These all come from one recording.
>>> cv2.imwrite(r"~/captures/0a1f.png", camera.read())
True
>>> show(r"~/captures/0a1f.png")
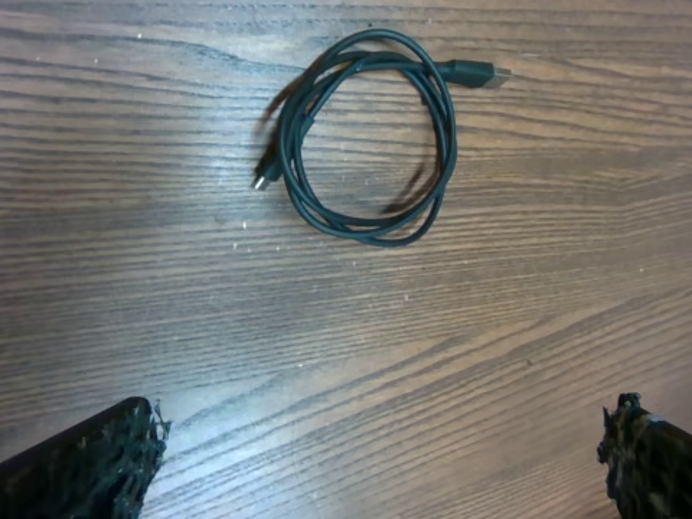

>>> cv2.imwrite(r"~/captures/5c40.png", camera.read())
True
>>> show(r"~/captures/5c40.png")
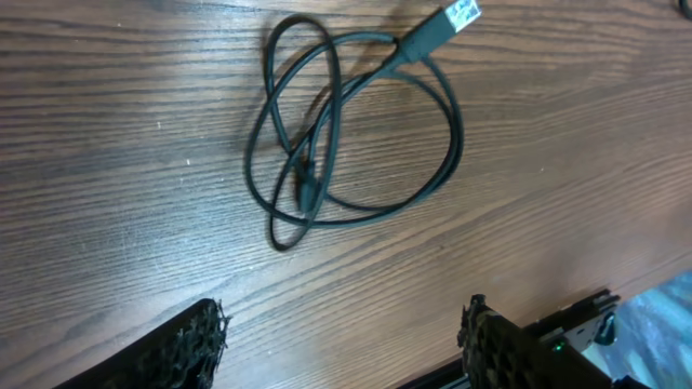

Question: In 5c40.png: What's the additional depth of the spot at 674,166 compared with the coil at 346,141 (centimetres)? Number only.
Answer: 20.6

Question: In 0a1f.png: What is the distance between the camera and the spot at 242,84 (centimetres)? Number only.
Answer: 21.3

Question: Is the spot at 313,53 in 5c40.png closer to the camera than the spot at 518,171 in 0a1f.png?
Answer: Yes.

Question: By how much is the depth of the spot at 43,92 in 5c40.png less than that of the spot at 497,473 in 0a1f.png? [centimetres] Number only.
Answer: 17.8

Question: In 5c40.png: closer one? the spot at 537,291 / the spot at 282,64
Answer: spot at 282,64

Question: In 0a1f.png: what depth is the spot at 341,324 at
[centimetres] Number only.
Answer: 25.5

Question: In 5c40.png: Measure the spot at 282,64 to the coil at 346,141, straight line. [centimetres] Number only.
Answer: 5.9

